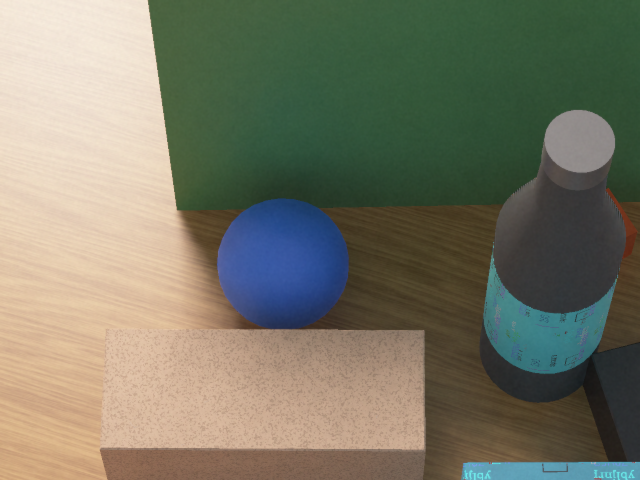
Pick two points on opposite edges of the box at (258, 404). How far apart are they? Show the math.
True size ≈ 15.4 cm
Opposite edges: (102, 404), (424, 404)
Size in the image = 424 - 102 = 322 px
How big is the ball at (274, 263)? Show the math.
True size ≈ 6.5 cm
Opposite edges: (217, 260), (347, 267)
Size in the image = √((347 - 217)² + (267 - 260)²) = 130 px
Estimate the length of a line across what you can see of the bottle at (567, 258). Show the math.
True size ≈ 5.9 cm
Opposite edges: (494, 240), (618, 271)
Size in the image = √((618 - 494)² + (271 - 240)²) = 128 px
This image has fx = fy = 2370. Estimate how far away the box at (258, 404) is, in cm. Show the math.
Depth = focal length · true size / size in the image = 2370 · 15.4 / 322 = 113.3 cm
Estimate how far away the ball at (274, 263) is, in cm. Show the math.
Depth = focal length · true size / size in the image = 2370 · 6.5 / 130 = 118.5 cm
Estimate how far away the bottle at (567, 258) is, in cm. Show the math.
Depth = focal length · true size / size in the image = 2370 · 5.9 / 128 = 109.2 cm
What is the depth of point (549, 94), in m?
1.143
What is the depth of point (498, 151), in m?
1.197
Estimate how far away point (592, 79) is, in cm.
113.0
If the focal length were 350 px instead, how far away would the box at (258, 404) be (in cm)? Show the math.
Depth = focal length · true size / size in the image = 350 · 15.4 / 322 = 16.7 cm
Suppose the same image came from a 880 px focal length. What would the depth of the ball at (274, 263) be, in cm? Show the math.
Depth = focal length · true size / size in the image = 880 · 6.5 / 130 = 44.0 cm
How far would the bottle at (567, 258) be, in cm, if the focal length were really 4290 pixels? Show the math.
Depth = focal length · true size / size in the image = 4290 · 5.9 / 128 = 197.7 cm
